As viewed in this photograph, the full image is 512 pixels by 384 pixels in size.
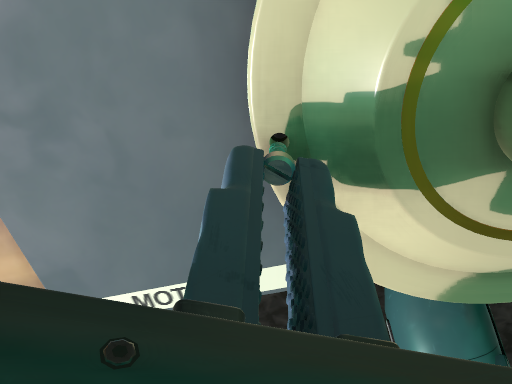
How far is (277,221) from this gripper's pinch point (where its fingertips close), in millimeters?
89

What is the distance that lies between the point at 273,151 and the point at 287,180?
0.012 meters

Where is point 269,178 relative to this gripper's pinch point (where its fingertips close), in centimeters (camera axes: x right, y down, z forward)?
(-0.2, 0.0, -0.6)

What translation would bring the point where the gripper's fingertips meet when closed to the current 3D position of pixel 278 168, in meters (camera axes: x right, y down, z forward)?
(0.001, -0.003, -0.008)

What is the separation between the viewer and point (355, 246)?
0.110m

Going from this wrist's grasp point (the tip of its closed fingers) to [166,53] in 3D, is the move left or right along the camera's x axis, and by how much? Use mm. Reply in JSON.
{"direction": "left", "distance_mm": 44}

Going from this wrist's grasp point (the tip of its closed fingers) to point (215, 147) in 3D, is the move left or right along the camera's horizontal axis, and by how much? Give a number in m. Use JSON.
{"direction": "left", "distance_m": 0.025}

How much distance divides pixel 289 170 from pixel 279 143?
0.016m

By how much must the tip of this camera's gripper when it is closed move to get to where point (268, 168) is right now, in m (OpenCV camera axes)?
(-0.002, -0.003, -0.007)

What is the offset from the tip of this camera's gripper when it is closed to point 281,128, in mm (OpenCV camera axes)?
(3, -18, 10)

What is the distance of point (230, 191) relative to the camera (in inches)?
4.70

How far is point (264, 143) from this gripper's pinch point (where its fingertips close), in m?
0.019

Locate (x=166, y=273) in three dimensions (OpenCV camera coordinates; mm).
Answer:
(-50, 45, 259)

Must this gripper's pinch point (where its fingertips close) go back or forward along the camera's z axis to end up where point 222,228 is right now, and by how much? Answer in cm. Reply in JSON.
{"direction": "back", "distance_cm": 4.7}

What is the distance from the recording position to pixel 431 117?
0.141 meters

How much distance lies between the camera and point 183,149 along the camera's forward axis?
221 millimetres

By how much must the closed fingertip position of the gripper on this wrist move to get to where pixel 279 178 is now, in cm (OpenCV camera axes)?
(0.1, 0.0, -0.6)

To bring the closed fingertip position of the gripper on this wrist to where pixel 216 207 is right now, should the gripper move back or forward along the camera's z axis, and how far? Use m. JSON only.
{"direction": "back", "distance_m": 0.040}

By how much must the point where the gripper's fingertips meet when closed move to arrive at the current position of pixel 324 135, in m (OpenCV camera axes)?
(0.017, -0.015, 0.005)
